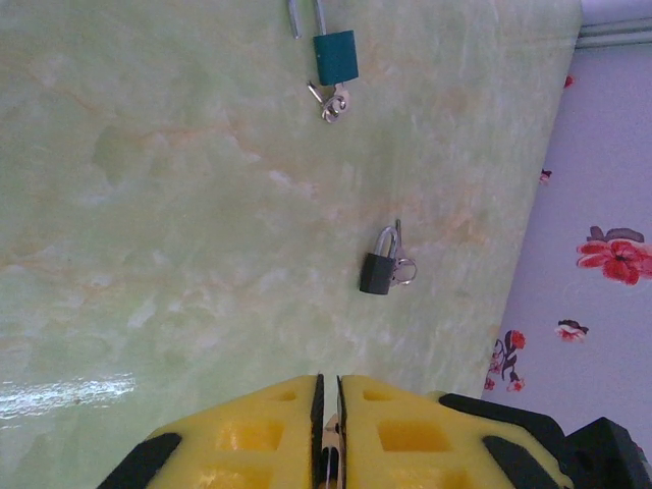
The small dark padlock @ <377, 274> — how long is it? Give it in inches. approx. 2.0 inches
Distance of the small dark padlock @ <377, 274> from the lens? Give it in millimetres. approx. 287 millimetres
